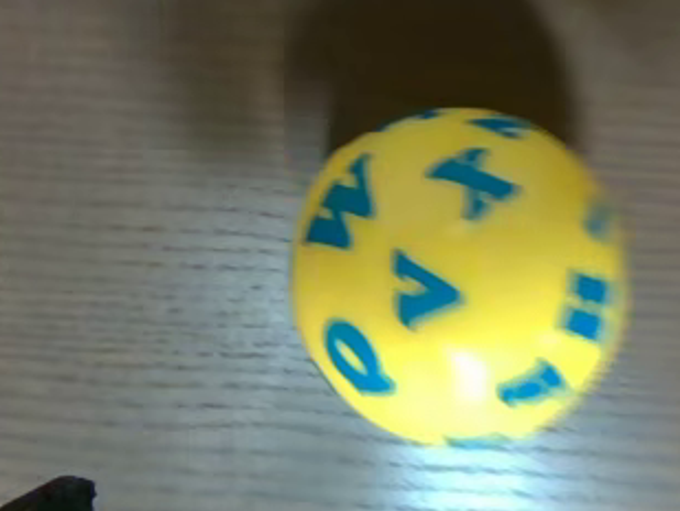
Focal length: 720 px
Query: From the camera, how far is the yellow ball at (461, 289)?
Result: About 113 millimetres
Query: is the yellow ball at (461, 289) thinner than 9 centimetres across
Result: Yep
